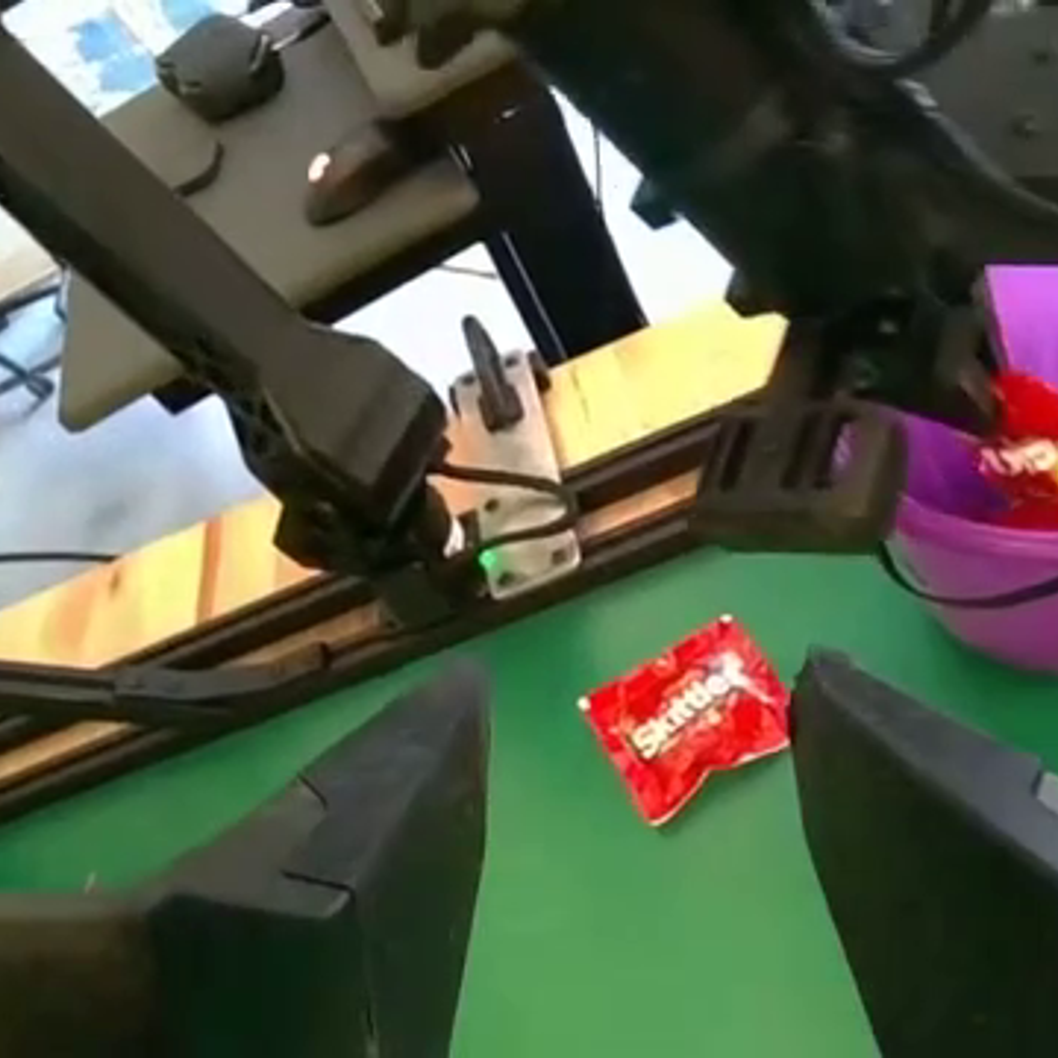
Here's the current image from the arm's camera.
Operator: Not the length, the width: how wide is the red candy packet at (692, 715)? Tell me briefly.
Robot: Looks like 8.1 centimetres.
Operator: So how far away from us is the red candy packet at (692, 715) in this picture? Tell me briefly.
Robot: 42.3 centimetres or so.
